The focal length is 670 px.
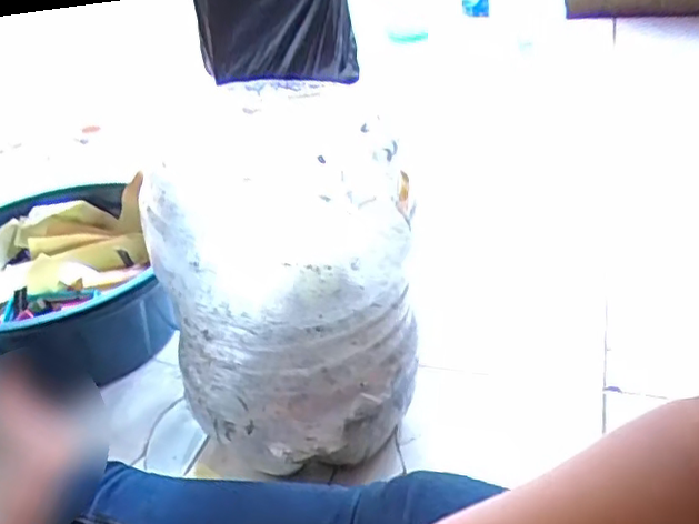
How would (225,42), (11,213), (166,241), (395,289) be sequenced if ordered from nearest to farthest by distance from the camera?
(166,241) < (395,289) < (11,213) < (225,42)

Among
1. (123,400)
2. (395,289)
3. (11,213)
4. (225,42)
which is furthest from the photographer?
(225,42)

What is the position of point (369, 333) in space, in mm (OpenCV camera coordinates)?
(18, 63, 594)

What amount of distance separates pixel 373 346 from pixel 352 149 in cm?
17.8

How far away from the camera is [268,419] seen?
23.57 inches

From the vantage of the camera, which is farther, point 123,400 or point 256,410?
point 123,400

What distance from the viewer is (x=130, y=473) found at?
614 millimetres

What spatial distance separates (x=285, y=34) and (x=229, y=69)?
19.8 cm

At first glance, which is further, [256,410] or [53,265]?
[53,265]

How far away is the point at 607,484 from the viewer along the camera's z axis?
293 millimetres

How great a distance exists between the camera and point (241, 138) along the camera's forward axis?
0.717m

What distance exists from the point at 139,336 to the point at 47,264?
165mm

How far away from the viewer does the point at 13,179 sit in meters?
1.694

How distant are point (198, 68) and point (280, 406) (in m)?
1.174

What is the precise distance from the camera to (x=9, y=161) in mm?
1721

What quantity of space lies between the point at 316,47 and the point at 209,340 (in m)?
1.022

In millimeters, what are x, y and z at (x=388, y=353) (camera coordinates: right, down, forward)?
(36, 85, 625)

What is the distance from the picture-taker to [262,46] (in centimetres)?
143.7

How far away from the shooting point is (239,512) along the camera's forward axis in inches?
20.68

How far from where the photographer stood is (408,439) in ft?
2.264

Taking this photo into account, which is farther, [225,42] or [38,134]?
[38,134]

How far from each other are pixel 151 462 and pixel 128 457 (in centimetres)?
3.8

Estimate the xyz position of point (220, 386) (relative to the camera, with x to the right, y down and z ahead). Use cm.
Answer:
(-11.5, 11.2, 60.2)
